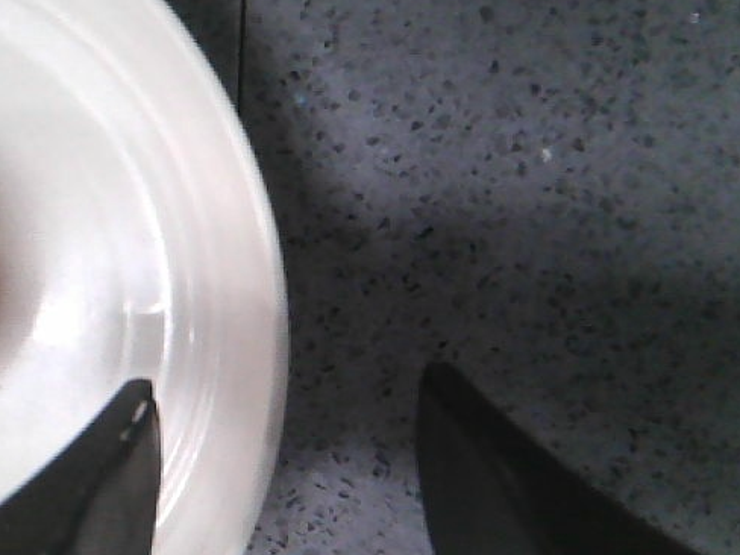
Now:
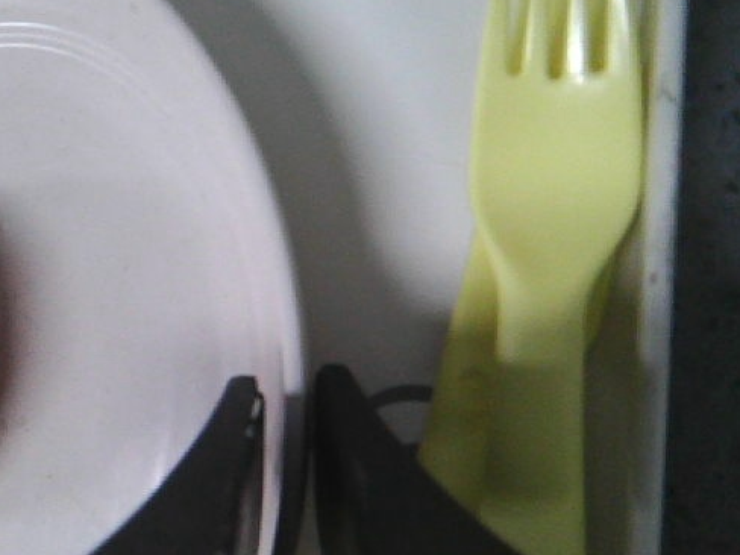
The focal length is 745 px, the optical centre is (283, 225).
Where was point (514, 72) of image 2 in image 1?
out of view
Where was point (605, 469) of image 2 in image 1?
out of view
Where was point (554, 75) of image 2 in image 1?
out of view
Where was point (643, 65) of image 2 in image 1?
out of view
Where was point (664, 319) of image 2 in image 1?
out of view
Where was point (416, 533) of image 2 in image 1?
on the gripper
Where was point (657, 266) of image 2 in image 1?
out of view
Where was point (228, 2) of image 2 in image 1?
out of view
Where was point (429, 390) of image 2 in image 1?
out of view
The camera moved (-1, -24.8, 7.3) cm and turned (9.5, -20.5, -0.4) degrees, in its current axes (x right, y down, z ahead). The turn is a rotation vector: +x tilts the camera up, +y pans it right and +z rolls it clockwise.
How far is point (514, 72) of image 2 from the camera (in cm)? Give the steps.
In image 1: out of view, so can't triangulate
Estimated depth ≈ 12.1 cm
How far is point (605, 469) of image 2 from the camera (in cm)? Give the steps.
In image 1: out of view, so can't triangulate
Estimated depth ≈ 11.2 cm
